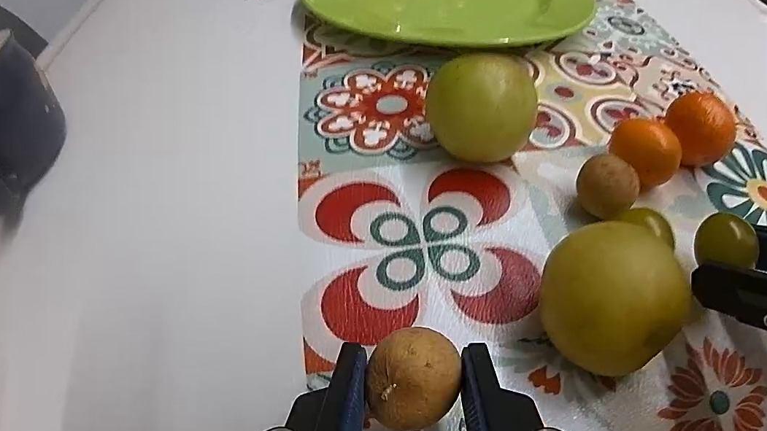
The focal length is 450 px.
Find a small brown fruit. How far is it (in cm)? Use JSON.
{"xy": [414, 377], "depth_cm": 10.5}
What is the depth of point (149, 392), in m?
0.139
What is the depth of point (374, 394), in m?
0.108
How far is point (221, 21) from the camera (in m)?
0.300
